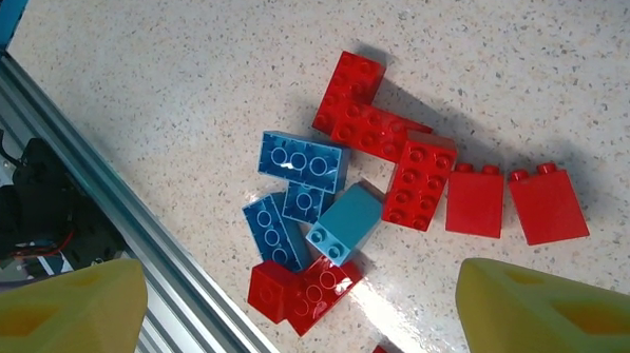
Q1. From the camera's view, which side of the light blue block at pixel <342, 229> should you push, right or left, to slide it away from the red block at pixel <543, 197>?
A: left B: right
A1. B

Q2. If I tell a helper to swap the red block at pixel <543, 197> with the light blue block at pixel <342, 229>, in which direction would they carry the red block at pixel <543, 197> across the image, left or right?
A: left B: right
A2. A

